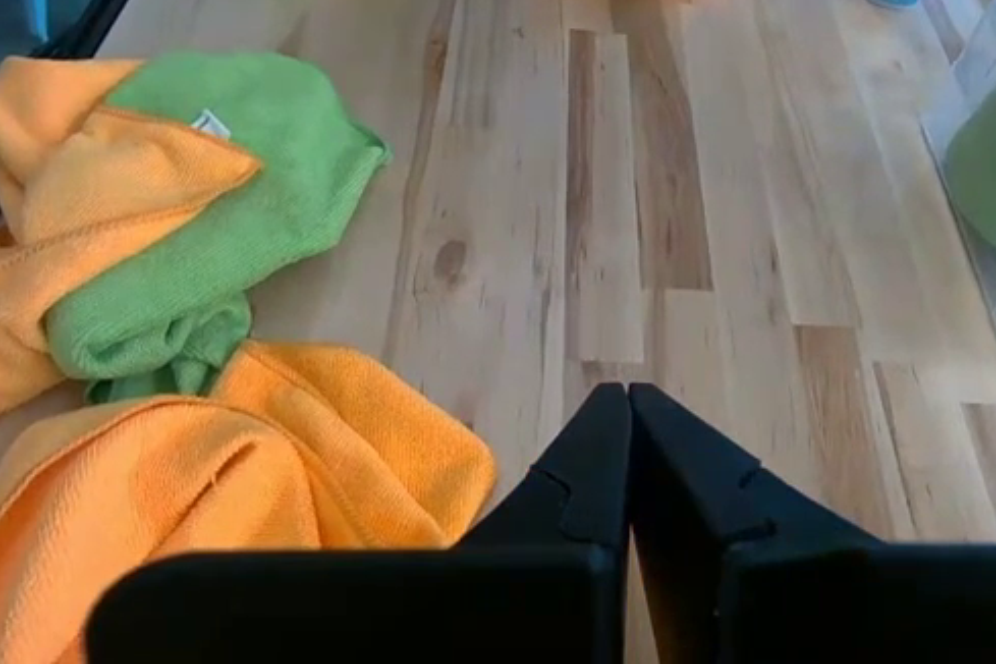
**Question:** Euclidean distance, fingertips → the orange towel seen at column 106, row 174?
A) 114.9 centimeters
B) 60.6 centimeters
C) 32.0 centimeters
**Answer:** C

